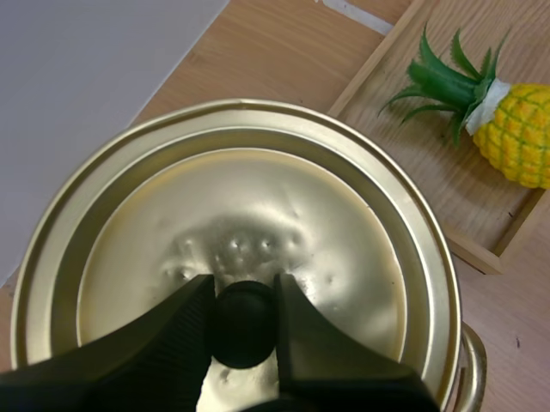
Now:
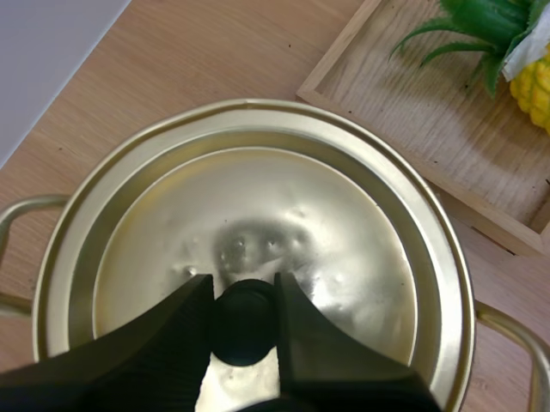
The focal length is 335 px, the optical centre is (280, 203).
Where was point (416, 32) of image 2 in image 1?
[399, 96]
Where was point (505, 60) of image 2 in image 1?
[466, 120]
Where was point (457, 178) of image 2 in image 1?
[435, 210]
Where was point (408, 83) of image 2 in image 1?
[396, 133]
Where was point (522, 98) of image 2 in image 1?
[482, 149]
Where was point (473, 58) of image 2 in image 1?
[447, 115]
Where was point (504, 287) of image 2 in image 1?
[476, 301]
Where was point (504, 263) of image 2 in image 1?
[476, 280]
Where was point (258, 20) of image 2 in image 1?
[276, 80]
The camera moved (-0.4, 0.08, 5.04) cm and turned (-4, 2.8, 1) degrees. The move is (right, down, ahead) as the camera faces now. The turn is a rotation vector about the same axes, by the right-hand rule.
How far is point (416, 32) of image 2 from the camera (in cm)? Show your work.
In image 1: (399, 96)
Lens distortion: small
With the camera's turn undone = (399, 96) rotated by (4, -2.8, -1) degrees = (382, 70)
Disparity in y = 70 - 32 = 38 px
Pixels from centre = 70 - 203 = -133 px
Depth = (focal length · move down - pixels from centre · move ahead) / disparity = (335 · 0.08 - (-133) · 5.04) / 38 = (26.8 - (-670.32)) / 38 = 697.12 / 38 = 18.3 cm
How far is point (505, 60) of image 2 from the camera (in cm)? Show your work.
In image 1: (466, 120)
Lens distortion: small
With the camera's turn undone = (466, 120) rotated by (4, -2.8, -1) degrees = (447, 94)
Disparity in x = 447 - 505 = -58 px
Pixels from centre = 447 - 280 = 167 px
Depth = (focal length · move right - pixels from centre · move ahead) / disparity = (335 · (-0.4) - 167 · 5.04) / (-58) = (-134 - 841.68) / (-58) = -975.68 / (-58) = 16.8 cm
